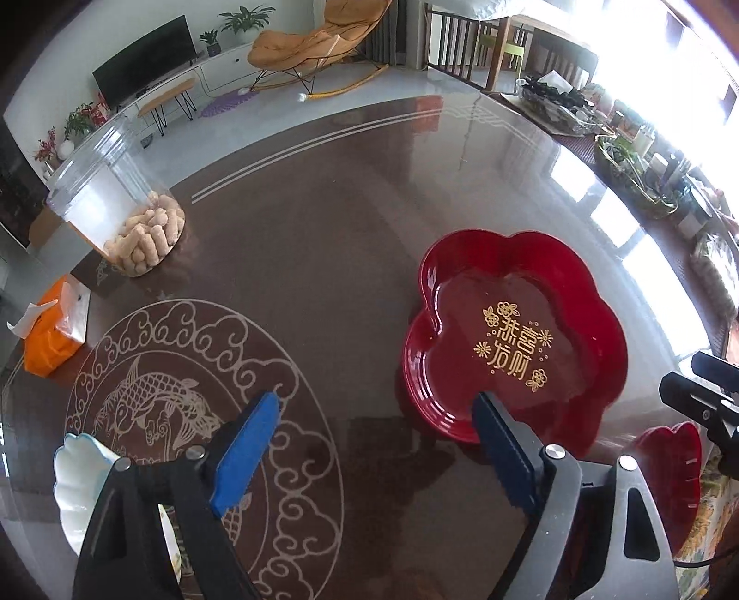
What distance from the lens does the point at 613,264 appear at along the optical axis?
232 millimetres

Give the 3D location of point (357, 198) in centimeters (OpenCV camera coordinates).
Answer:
(-1.6, -11.8, 26.4)

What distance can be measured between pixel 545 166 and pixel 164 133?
247.1 centimetres

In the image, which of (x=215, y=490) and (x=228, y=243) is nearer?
(x=215, y=490)

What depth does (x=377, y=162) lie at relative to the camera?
28.8 centimetres

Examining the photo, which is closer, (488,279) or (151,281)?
(488,279)

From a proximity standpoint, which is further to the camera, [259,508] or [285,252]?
[285,252]

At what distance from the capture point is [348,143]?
305 mm

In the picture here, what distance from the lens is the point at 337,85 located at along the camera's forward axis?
4.456 ft

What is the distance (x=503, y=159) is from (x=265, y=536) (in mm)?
456

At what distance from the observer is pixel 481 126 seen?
0.329m

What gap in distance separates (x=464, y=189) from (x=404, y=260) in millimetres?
120

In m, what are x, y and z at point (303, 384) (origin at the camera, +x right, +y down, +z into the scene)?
(-0.050, 0.047, 0.194)

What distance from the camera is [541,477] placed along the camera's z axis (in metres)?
0.062

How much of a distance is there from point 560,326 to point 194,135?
82.11 inches

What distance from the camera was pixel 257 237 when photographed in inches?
9.78

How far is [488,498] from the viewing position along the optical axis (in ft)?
0.516

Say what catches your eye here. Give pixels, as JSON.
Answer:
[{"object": "orange tissue pack", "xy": [53, 328]}, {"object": "white scalloped dish", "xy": [79, 485]}]
